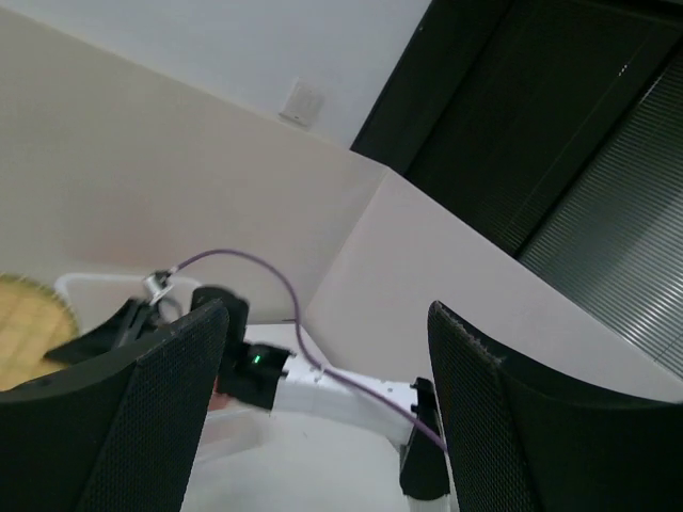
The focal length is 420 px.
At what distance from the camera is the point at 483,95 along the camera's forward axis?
9.291ft

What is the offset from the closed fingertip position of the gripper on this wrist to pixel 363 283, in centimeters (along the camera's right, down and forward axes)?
(6.8, 5.0, 104.5)

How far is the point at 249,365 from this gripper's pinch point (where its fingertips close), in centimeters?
39.6

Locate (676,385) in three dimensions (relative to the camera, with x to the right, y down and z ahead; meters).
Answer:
(0.568, 0.214, 0.704)

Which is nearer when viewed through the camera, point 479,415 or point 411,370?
point 479,415

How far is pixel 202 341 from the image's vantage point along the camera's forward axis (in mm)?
124

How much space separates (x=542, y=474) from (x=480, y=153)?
3009mm

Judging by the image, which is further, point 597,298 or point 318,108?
point 597,298

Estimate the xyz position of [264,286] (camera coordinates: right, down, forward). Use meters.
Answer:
(-0.215, 0.074, 1.163)

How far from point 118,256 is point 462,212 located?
2.462 m

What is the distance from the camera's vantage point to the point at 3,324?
48.5cm

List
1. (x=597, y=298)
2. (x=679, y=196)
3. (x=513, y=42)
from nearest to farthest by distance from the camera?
(x=679, y=196) < (x=597, y=298) < (x=513, y=42)

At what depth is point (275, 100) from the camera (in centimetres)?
88.3

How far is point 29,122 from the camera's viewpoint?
624 millimetres

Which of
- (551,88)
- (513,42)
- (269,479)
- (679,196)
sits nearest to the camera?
(269,479)

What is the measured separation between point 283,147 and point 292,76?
0.484ft

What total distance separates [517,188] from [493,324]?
1985 millimetres

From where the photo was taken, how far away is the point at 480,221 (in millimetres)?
2815

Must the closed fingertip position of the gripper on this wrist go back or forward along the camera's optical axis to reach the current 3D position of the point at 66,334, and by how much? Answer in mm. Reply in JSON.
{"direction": "forward", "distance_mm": 369}

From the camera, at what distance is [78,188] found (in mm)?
722

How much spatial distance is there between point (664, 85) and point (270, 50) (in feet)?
7.467

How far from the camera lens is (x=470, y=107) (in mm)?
2903

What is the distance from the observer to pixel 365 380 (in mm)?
536

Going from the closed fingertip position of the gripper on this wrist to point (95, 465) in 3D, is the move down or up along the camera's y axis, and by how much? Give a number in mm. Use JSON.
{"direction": "down", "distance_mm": 19}

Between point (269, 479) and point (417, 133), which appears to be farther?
point (417, 133)

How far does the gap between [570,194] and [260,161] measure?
2137mm

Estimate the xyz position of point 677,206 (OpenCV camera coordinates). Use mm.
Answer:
(1665, -265, 2058)
